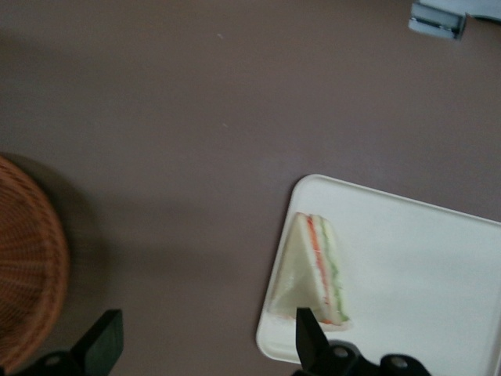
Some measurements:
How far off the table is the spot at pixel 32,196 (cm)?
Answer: about 4.1 centimeters
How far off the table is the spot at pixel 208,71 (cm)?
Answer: about 0.0 centimeters
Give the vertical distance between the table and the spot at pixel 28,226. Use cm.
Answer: about 1.7 centimeters
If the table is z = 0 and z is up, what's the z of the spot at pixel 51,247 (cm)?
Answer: about 3.9 centimeters
